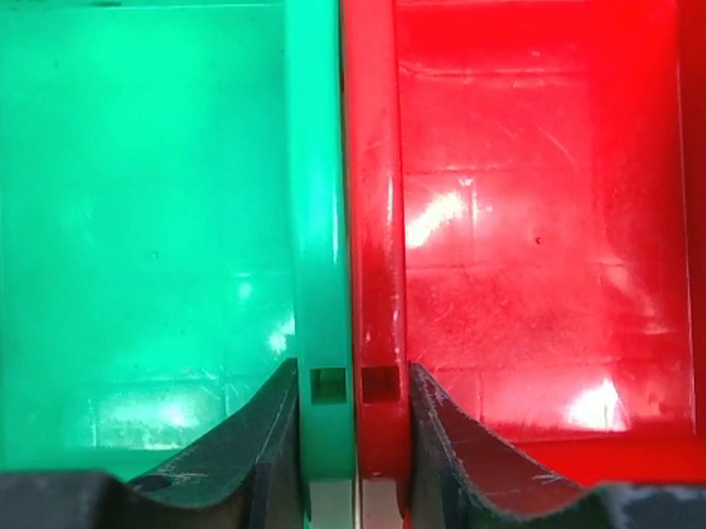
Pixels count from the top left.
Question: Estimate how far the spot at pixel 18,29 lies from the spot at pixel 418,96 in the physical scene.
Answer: Approximately 125 millimeters.

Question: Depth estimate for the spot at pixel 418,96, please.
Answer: Approximately 185 millimeters.

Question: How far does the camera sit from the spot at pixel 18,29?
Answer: Approximately 187 millimeters.

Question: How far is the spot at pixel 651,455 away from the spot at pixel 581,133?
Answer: Approximately 101 millimeters.

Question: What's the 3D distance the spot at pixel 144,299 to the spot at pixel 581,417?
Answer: Approximately 139 millimeters.

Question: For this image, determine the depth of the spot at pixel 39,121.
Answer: Approximately 185 millimeters.

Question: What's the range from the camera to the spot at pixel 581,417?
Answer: Approximately 178 millimeters.

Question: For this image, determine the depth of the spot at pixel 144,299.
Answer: Approximately 181 millimeters.

